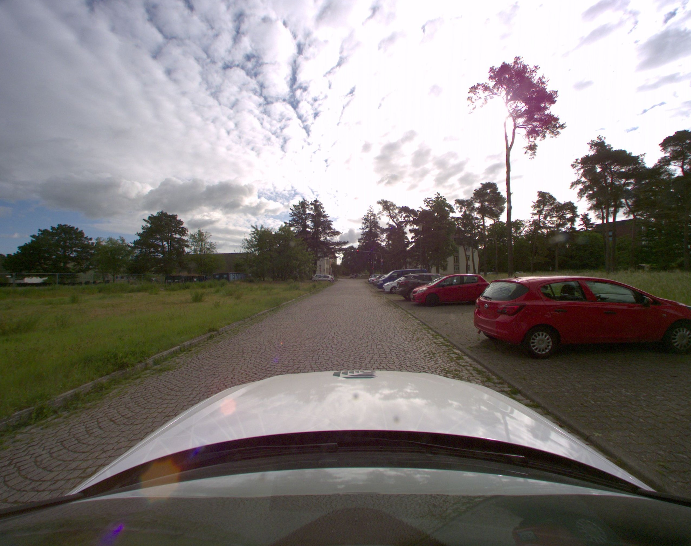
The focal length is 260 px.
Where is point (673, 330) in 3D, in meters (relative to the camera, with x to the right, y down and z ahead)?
(5.94, 1.02, 4.61)

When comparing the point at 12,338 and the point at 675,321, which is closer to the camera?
the point at 675,321

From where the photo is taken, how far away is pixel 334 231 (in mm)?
70439

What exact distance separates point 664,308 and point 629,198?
51.7 metres

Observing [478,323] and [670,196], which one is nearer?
[478,323]

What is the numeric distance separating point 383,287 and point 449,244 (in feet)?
129

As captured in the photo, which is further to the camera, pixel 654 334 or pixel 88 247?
pixel 88 247

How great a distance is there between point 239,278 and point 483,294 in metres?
40.2

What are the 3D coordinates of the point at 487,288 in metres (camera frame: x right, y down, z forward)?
(3.27, 0.35, 5.94)

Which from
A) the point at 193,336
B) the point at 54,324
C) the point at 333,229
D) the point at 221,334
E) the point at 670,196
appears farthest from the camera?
the point at 333,229

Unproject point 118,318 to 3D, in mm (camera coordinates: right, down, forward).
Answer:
(-8280, 1625, 9742)

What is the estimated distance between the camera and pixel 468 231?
78.9 m

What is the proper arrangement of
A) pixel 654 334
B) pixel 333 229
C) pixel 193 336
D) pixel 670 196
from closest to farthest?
pixel 654 334 → pixel 193 336 → pixel 670 196 → pixel 333 229

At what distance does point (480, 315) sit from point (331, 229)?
63015 mm

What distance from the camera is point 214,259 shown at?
75556mm

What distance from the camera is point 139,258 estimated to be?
64.8 metres

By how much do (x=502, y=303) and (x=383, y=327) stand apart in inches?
127

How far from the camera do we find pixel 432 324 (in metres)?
8.03

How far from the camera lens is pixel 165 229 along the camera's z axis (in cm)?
6750

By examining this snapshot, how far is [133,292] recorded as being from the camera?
2373 cm

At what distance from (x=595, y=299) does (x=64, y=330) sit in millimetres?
13504

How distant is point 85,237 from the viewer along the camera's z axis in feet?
253

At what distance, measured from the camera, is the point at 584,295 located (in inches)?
185
